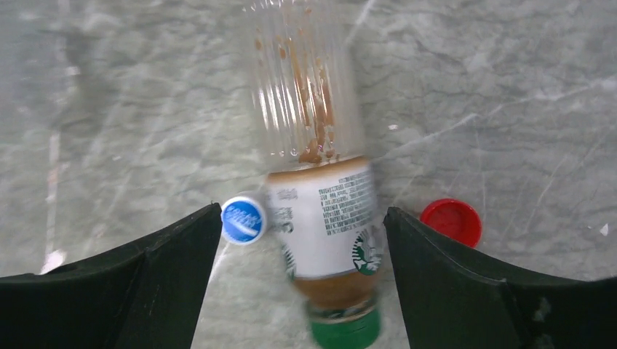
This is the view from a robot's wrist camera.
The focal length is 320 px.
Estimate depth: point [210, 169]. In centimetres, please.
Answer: 19.6 centimetres
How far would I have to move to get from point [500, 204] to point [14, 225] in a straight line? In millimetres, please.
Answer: 314 millimetres
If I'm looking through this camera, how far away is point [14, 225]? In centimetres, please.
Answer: 21.3 centimetres
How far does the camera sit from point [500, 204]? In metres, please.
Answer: 0.183 metres
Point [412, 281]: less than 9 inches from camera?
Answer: yes
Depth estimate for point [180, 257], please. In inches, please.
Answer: 4.2 inches
